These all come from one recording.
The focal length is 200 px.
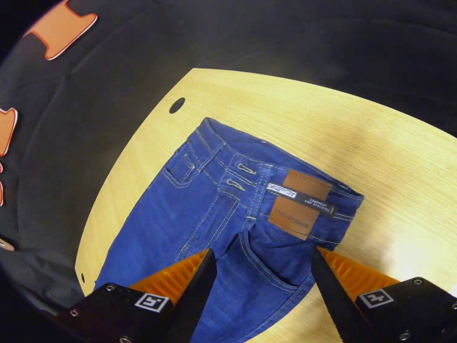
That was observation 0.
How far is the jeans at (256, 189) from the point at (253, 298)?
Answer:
0.131m
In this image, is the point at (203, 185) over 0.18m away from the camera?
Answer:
Yes
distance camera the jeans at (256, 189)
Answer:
0.213m
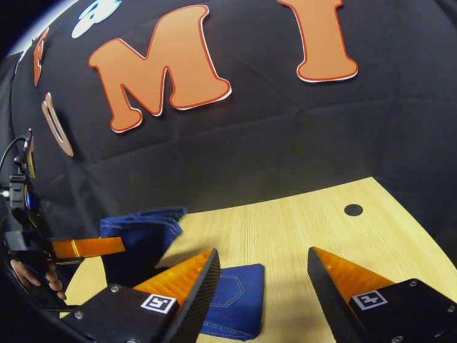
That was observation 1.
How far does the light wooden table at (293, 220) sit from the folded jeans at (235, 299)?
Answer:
0.290m
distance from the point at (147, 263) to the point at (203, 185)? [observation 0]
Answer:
0.183m
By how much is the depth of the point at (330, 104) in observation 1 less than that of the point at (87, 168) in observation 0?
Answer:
0.108m
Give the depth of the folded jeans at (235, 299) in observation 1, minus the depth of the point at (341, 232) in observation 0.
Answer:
0.167m
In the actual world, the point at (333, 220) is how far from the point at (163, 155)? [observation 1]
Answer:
0.505m
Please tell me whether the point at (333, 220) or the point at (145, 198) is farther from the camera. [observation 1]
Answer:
The point at (145, 198)
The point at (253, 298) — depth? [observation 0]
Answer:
0.158m
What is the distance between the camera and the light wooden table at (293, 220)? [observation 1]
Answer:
0.509m
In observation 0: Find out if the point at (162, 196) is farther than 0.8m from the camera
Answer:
No
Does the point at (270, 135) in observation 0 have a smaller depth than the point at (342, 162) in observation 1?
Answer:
Yes
